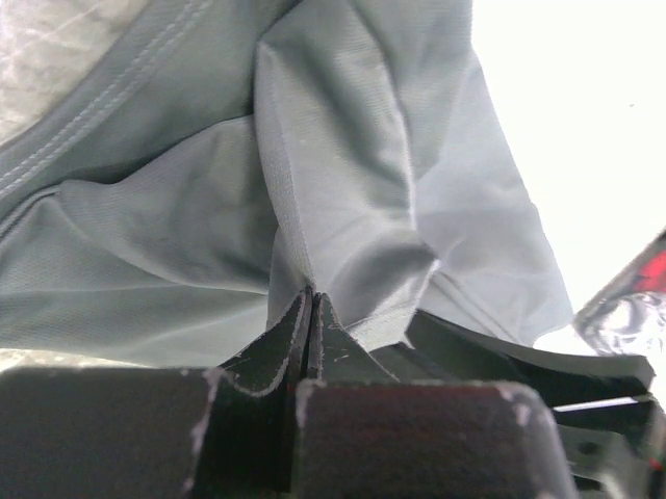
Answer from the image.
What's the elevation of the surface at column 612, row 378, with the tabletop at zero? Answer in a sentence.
Its height is 13.2 centimetres.

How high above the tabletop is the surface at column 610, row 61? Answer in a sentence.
It's 0.0 centimetres up.

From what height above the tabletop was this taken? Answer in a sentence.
The camera is at 15.2 centimetres.

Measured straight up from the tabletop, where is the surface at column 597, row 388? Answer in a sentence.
It's 13.1 centimetres up.

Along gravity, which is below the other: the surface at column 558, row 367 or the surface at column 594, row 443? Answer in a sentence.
It's the surface at column 558, row 367.

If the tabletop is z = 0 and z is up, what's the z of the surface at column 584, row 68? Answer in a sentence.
Its height is 0.0 centimetres.

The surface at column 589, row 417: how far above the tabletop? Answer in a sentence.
It's 13.7 centimetres up.

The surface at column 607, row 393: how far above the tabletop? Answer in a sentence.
Its height is 13.5 centimetres.

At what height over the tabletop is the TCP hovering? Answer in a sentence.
The drop is 6.5 centimetres.

